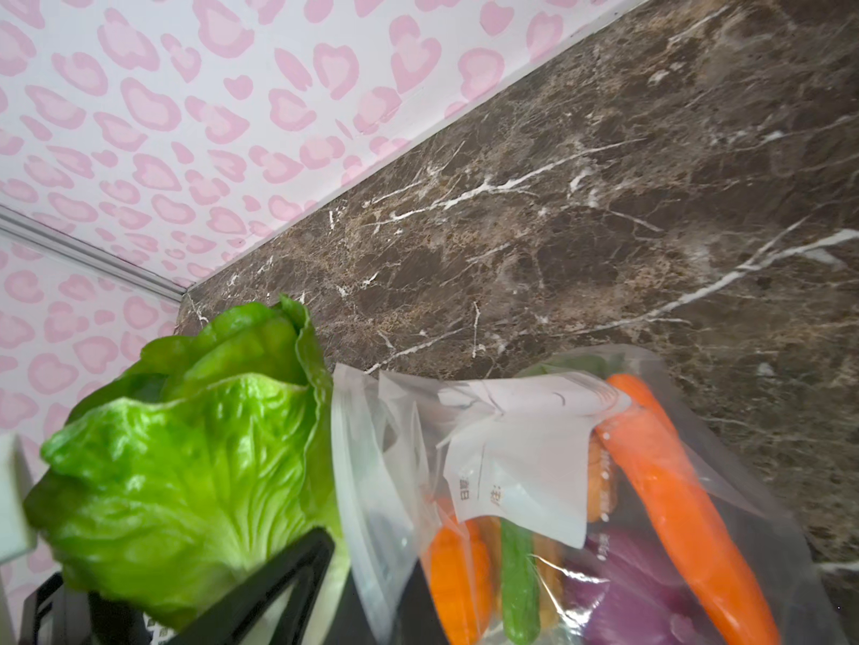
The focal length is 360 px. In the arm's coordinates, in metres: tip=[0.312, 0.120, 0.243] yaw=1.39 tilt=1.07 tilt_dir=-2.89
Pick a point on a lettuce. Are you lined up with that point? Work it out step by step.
Lettuce: at (155, 552)
Where the gripper would land if lowered straight down: (379, 530)
Error right in the image ≈ -0.090 m
Error up in the image ≈ -0.007 m
Image right, in the arm's axes = (cos(yaw), sin(yaw)) = (cos(1.39), sin(1.39)) = (0.180, 0.984)
Image up, in the arm's axes = (-sin(yaw), cos(yaw)) = (-0.984, 0.180)
Move = error right × image right + error up × image up = -0.090 × (0.180, 0.984) + (-0.007) × (-0.984, 0.180) = (-0.009, -0.090) m
New position = tip + move = (0.312, 0.120) + (-0.009, -0.090) = (0.303, 0.030) m
Distance to move = √((-0.009)² + (-0.090)²) = 0.090 m
Lined up (within 0.02 m)? 0.090 ≥ 0.02, so no
